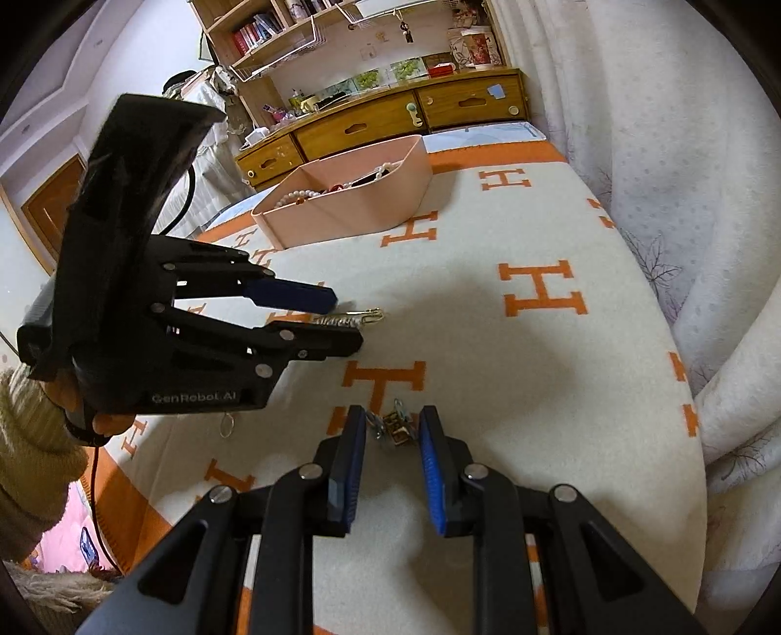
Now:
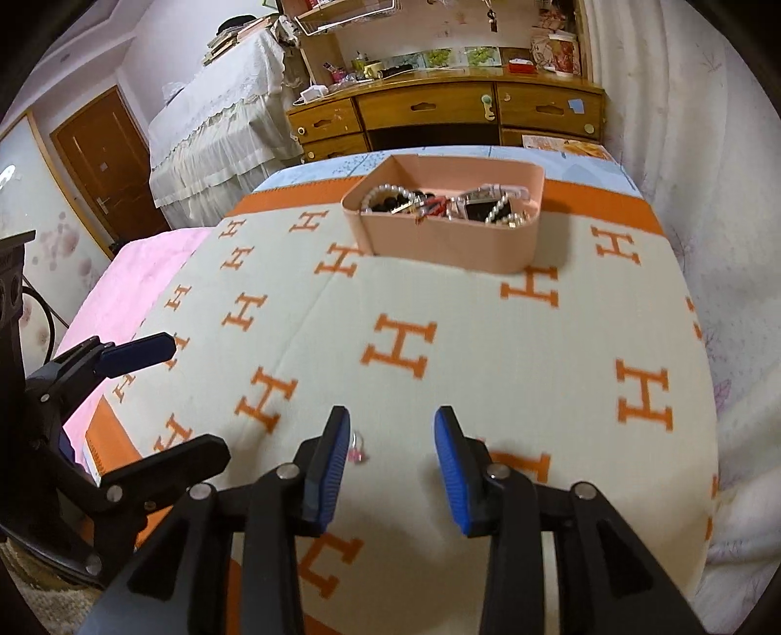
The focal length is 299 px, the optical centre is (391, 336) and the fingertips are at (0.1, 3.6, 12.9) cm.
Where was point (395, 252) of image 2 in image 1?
[299, 241]
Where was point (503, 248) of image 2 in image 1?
[372, 204]
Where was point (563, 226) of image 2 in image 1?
[450, 180]
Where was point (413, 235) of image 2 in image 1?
[304, 219]
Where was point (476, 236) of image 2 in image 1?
[348, 201]
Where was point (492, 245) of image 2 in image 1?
[363, 204]
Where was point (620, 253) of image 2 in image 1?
[508, 183]
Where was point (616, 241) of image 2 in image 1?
[505, 175]
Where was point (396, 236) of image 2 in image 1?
[293, 225]
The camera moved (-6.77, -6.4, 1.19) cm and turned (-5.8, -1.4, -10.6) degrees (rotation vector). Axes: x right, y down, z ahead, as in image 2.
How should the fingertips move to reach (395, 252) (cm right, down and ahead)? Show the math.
Match in image 1: (299, 241)
Lens distortion: too large to triangulate
Depth by eye ≈ 25.5 cm
Right of the camera = (x - centre x) × depth / focal length = (395 - 391) × 25.5 / 299 = 0.3 cm
Down from the camera = (y - centre y) × depth / focal length = (252 - 336) × 25.5 / 299 = -7.2 cm
Offset = (right, down, depth) - fingertips = (0.3, -7.2, 25.5) - (0.1, 3.6, 12.9) = (0.2, -10.8, 12.6) cm
Between the fingers? no
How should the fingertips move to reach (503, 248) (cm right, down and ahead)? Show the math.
Match in image 1: (372, 204)
Lens distortion: too large to triangulate
Depth by eye ≈ 19.9 cm
Right of the camera ≈ 8.1 cm
Down from the camera ≈ -6.4 cm
Offset = (right, down, depth) - fingertips = (8.1, -6.4, 19.9) - (0.1, 3.6, 12.9) = (8.0, -10.0, 7.0) cm
Between the fingers? no
